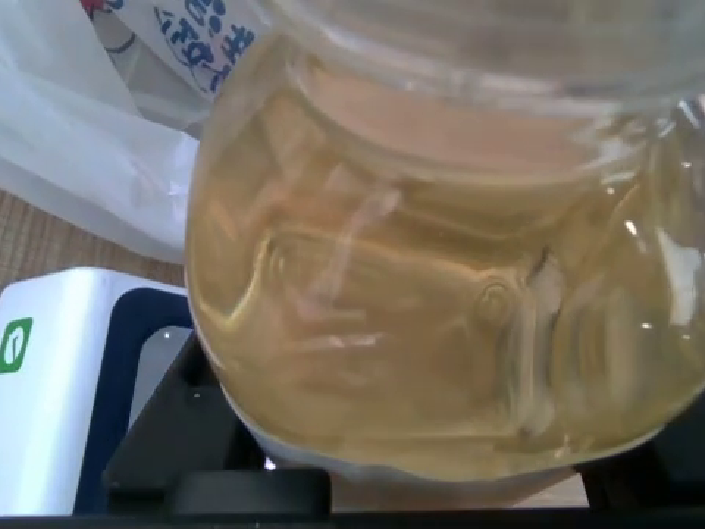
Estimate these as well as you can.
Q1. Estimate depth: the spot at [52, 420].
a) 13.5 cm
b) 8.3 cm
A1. a) 13.5 cm

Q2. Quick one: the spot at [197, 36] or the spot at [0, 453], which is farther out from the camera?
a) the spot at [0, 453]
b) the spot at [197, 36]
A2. b) the spot at [197, 36]

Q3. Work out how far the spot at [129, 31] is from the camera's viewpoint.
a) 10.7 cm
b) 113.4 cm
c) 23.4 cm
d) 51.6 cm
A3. c) 23.4 cm

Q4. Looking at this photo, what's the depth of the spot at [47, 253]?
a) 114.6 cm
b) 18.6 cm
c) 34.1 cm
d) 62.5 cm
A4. b) 18.6 cm

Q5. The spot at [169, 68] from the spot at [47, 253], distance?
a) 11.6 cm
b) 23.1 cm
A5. a) 11.6 cm

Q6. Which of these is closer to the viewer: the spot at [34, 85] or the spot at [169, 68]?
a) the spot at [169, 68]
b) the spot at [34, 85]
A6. b) the spot at [34, 85]

